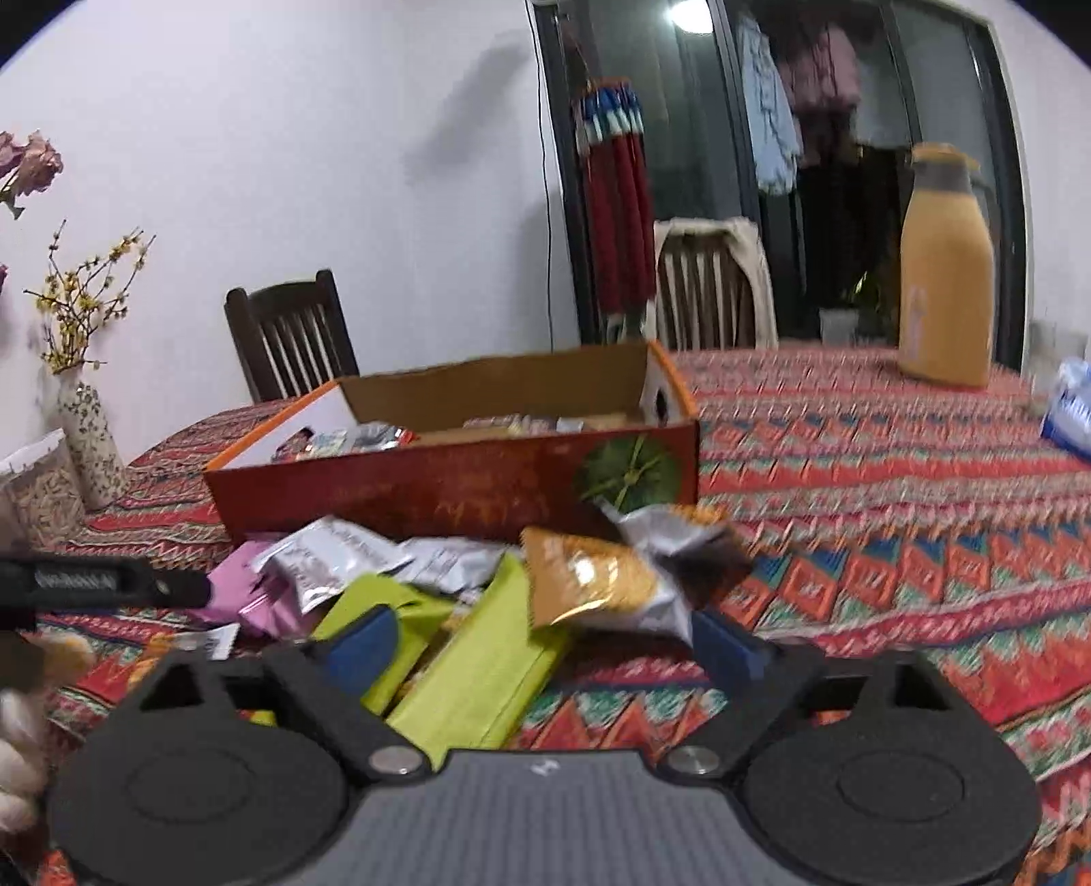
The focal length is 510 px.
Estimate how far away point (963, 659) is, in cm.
16.0
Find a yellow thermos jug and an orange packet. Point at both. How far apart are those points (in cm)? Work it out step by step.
Yellow thermos jug: at (945, 273), depth ≈ 42.7 cm
Orange packet: at (594, 580), depth ≈ 19.9 cm
Offset across the image ≈ 54.9 cm
Depth offset = 42.7 - 19.9 = 22.8 cm
Distance = √(offset across the image² + depth offset²) = √(54.9² + 22.8²) = 59.4 cm
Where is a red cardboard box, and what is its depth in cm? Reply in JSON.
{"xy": [444, 484], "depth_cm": 28.1}
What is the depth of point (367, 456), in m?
0.276
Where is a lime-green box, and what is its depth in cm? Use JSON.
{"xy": [478, 668], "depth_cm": 17.3}
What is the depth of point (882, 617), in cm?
19.7
